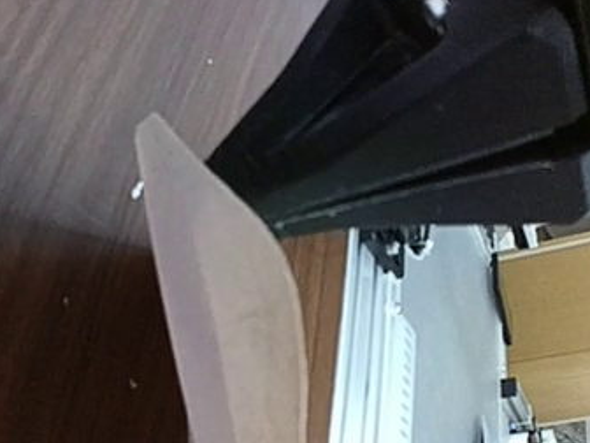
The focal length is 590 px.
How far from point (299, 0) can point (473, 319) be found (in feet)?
1.501

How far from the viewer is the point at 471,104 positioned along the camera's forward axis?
0.090 metres

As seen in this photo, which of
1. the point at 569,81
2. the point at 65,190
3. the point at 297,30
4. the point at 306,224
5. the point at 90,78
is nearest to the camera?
the point at 569,81

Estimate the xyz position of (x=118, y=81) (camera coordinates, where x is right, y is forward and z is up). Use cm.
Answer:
(-7.3, 23.4, 5.8)

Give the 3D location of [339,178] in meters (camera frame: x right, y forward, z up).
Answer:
(0.008, 0.105, 0.008)

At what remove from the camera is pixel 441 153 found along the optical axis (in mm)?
98

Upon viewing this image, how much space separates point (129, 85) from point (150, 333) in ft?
0.339

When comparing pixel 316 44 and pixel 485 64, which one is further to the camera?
pixel 316 44

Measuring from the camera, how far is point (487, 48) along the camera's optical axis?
0.275 feet

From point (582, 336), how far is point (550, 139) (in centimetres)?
276.0

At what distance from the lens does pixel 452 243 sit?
2.235 ft

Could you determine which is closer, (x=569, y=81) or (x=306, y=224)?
(x=569, y=81)

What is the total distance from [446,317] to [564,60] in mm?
538

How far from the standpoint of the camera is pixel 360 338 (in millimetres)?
397

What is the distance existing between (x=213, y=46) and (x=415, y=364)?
30.9cm

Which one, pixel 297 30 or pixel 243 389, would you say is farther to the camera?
pixel 297 30

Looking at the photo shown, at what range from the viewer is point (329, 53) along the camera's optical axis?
0.123 meters

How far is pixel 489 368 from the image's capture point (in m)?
0.749

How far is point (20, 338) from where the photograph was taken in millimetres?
166

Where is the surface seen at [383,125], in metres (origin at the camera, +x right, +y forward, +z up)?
(0.015, 0.097, 0.016)

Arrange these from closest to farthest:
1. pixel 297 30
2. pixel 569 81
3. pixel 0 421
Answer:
pixel 569 81 < pixel 0 421 < pixel 297 30

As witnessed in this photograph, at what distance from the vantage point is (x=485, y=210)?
0.108 metres

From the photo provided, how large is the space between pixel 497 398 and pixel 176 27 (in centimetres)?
69.2
